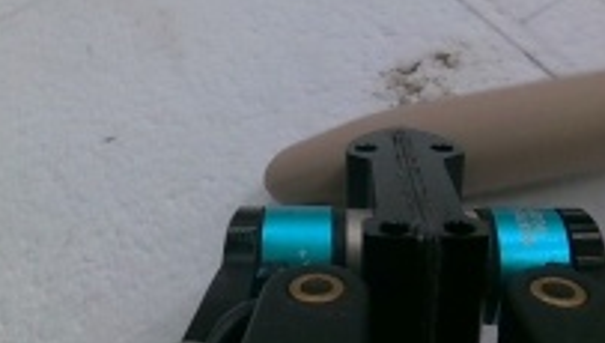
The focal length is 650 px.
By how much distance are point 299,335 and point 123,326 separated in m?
0.061

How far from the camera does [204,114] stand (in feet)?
0.451

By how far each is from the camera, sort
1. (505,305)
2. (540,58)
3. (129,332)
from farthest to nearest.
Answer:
1. (540,58)
2. (129,332)
3. (505,305)

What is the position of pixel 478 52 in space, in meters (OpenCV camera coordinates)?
(0.039, -0.026, 0.141)

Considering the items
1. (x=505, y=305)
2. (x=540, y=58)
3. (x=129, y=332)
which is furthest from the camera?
(x=540, y=58)

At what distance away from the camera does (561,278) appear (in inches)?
2.78

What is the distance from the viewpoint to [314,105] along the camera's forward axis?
13.6 cm

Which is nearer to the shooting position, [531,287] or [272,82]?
[531,287]

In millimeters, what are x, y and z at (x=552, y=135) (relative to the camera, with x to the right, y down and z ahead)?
(37, -5, 93)

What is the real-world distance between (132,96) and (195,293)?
0.160 feet

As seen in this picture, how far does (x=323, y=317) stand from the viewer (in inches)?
2.56

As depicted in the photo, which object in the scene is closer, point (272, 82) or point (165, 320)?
point (165, 320)

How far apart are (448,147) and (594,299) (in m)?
0.032

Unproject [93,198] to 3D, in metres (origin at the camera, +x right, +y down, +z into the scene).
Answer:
(-0.040, 0.005, 0.129)

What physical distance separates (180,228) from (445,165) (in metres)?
0.056

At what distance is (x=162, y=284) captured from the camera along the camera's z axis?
0.118 metres

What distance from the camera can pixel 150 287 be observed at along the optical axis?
0.387 feet

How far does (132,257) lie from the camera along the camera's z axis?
0.398 ft

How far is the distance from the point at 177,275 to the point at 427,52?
0.235ft

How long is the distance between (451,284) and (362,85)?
0.072m

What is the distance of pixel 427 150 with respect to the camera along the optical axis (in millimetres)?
91

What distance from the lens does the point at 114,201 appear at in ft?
0.420

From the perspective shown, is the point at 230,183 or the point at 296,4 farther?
the point at 296,4
